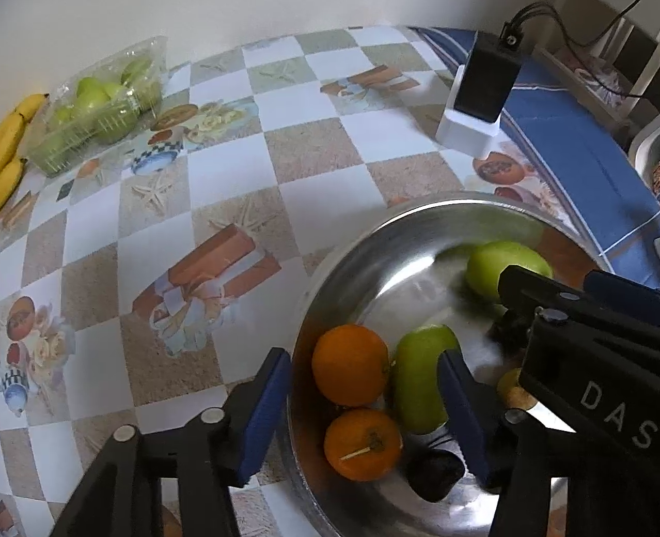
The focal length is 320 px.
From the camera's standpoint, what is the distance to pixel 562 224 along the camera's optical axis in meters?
0.169

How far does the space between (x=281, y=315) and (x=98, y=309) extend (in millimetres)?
138

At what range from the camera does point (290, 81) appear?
0.901 ft

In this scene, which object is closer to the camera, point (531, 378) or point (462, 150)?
point (531, 378)

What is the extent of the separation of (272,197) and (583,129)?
368mm

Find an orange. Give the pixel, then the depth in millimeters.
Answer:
[349, 363], 135 millimeters

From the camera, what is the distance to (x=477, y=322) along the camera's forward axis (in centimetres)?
17.6

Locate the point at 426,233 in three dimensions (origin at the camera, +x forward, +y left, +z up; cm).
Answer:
(18.1, -5.7, 2.1)

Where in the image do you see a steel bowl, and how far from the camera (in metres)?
(355, 262), 0.166 metres

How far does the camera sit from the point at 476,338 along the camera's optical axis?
0.172m

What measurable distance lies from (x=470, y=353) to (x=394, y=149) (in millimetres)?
163

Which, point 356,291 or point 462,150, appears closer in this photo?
point 356,291

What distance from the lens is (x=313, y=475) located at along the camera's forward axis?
12.2 centimetres

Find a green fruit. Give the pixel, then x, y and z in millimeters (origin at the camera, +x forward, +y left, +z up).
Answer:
(419, 380), at (134, -40, -51)

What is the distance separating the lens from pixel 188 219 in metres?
0.208

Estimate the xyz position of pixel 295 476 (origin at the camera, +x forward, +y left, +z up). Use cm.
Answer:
(11.6, 1.7, -9.0)

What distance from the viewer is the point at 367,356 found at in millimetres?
137

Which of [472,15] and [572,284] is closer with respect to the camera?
[572,284]

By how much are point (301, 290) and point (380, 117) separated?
16.9 centimetres

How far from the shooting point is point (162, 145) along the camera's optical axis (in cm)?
24.1
